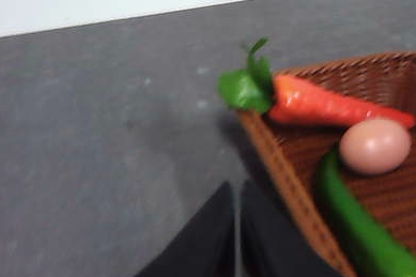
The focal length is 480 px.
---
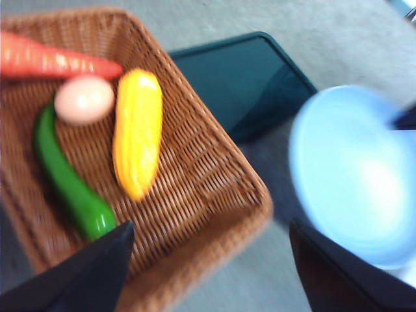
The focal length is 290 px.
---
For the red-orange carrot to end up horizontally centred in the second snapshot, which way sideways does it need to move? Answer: right
